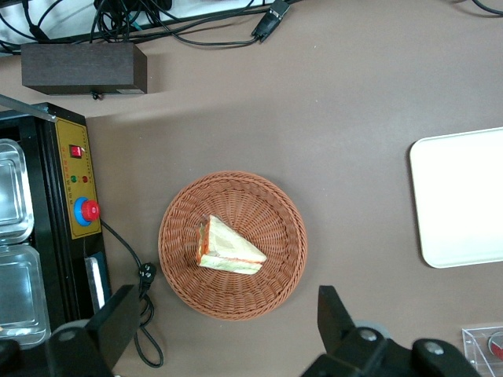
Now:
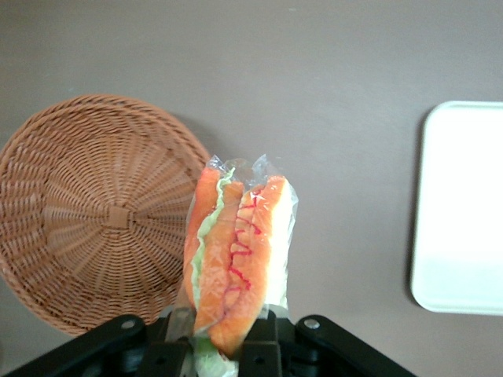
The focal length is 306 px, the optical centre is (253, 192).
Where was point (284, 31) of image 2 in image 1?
[313, 114]
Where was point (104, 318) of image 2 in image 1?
[235, 306]
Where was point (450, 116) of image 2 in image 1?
[424, 146]
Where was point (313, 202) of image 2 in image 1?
[350, 212]
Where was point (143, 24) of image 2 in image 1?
[229, 124]
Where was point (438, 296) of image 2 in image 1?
[442, 259]
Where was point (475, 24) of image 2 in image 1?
[426, 91]
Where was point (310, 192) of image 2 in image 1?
[347, 206]
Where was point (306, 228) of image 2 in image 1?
[349, 230]
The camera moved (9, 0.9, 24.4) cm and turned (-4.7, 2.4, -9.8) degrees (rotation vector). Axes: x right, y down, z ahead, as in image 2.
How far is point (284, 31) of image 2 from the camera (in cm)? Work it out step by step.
Same point in image 1: (313, 114)
Lens distortion: small
Corrected for the turn = (313, 114) rotated by (4.7, -2.4, 9.8) degrees = (316, 98)
Parallax in y = 98 - 31 = 67 px
Pixels from centre = 98 - 192 = -94 px
Depth = (focal length × move down - pixels from centre × move ahead) / parallax = (306 × 0.9 - (-94) × 24.4) / 67 = (275.4 - (-2293.6)) / 67 = 2569 / 67 = 38.3 cm
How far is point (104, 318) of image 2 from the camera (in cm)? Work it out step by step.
Same point in image 1: (235, 306)
Lens distortion: small
Corrected for the turn = (235, 306) rotated by (4.7, -2.4, 9.8) degrees = (206, 273)
Parallax in x = 206 - 104 = 102 px
Pixels from centre = 206 - 253 = -47 px
Depth = (focal length × move right - pixels from centre × move ahead) / parallax = (306 × 9 - (-47) × 24.4) / 102 = (2754 - (-1146.8)) / 102 = 3900.8 / 102 = 38.2 cm
